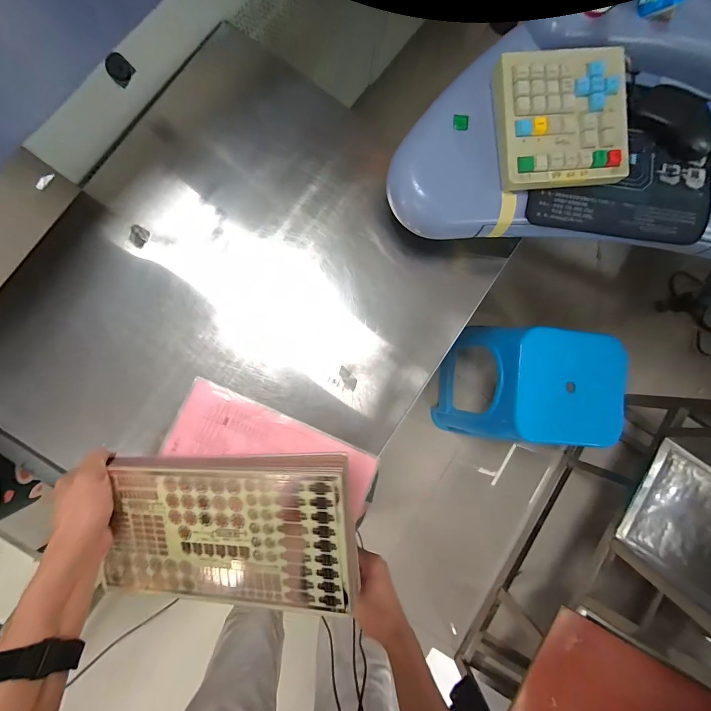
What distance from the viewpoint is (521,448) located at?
144.9 cm

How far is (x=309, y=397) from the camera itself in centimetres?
50.5

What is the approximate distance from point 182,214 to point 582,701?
1438mm

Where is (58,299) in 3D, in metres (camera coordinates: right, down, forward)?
(-0.439, -0.083, 0.478)

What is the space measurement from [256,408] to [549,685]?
3.571ft

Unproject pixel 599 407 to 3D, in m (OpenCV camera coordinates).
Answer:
(0.566, 0.122, 0.749)

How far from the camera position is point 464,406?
3.755 feet

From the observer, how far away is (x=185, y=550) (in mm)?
368

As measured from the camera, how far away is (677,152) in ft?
1.423

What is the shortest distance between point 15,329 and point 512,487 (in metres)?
1.654

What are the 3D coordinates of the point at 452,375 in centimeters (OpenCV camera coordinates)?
(31.9, 6.7, 106.0)

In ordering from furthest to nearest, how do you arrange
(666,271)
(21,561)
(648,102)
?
1. (666,271)
2. (648,102)
3. (21,561)

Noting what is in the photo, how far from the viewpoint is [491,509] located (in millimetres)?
1452

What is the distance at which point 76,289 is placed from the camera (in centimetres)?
48.1

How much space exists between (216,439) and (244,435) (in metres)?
0.042

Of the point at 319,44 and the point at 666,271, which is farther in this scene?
the point at 666,271

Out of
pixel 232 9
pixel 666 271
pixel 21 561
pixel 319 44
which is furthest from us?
pixel 666 271

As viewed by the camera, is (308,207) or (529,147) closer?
(529,147)

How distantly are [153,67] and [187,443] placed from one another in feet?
1.827

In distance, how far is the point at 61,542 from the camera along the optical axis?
32.4 cm

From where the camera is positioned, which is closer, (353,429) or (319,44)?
(353,429)

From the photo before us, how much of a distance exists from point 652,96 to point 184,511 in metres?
0.797

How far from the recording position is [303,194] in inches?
20.43
